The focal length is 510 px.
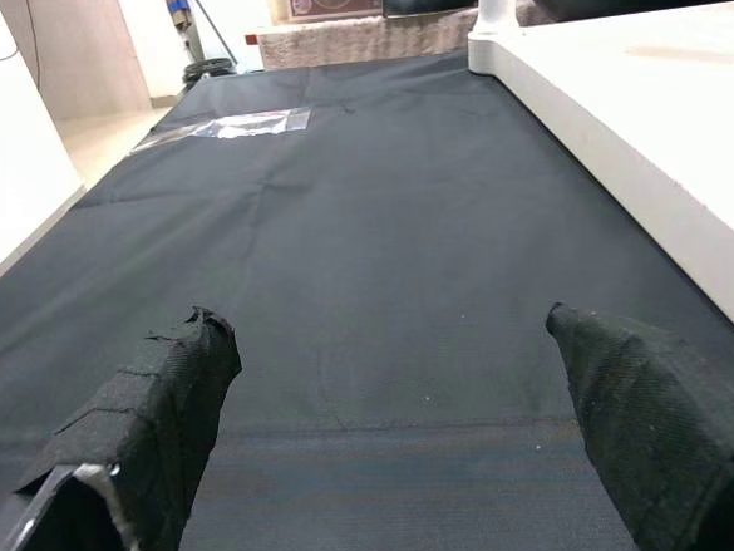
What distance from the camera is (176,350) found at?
0.266ft

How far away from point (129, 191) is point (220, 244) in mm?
127

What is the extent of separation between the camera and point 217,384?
0.095m

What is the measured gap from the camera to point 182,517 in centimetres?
7.8

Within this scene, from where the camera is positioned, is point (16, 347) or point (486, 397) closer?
point (486, 397)

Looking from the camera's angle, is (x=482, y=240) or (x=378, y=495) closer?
(x=378, y=495)

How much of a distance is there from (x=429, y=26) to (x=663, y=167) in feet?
2.638

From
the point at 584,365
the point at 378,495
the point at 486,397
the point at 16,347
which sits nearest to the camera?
the point at 584,365

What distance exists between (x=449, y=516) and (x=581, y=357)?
0.079 meters

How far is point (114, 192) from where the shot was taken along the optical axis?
0.371 metres

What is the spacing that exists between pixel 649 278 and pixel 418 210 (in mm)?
128

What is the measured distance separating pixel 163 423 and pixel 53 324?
8.35 inches

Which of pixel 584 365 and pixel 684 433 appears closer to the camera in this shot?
pixel 684 433

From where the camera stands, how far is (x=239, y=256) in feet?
0.910

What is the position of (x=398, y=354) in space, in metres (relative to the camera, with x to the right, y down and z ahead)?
(0.013, 0.032, 0.204)

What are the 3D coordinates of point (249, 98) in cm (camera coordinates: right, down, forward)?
(-12.7, -19.1, 54.8)

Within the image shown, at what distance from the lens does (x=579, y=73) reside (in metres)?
0.399

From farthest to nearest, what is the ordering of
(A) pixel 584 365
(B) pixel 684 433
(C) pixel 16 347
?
(C) pixel 16 347, (A) pixel 584 365, (B) pixel 684 433

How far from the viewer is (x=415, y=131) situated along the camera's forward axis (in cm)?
41.3

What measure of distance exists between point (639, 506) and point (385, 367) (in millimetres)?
128

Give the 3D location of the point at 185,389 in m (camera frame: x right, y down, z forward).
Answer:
(-0.028, 0.018, 0.078)

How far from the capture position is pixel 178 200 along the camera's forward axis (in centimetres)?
34.8

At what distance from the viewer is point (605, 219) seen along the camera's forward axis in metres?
0.274
